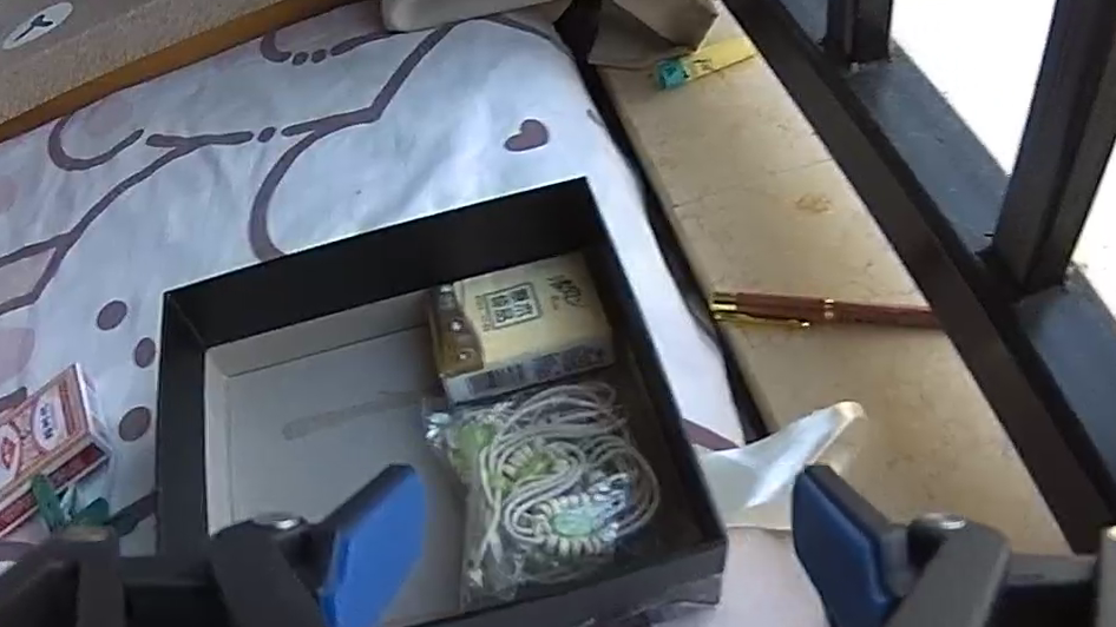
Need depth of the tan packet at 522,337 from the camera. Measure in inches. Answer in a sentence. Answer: The depth of the tan packet at 522,337 is 14.6in.
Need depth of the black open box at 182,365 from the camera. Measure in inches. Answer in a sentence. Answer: The depth of the black open box at 182,365 is 13.7in.
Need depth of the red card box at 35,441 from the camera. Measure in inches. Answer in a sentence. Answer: The depth of the red card box at 35,441 is 14.3in.
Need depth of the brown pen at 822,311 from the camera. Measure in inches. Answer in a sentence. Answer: The depth of the brown pen at 822,311 is 17.7in.
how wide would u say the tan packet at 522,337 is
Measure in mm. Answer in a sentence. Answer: Width-wise, the tan packet at 522,337 comes in at 75mm.
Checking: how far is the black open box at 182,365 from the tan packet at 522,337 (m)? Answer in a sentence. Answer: The black open box at 182,365 and the tan packet at 522,337 sit about 0.151m from each other.
